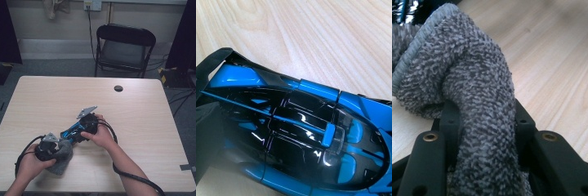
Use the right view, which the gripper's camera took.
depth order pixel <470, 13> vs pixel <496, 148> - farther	pixel <470, 13>
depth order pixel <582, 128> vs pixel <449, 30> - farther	pixel <582, 128>
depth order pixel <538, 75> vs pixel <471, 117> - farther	pixel <538, 75>
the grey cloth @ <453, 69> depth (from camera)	2.9 in
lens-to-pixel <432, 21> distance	2.8 in
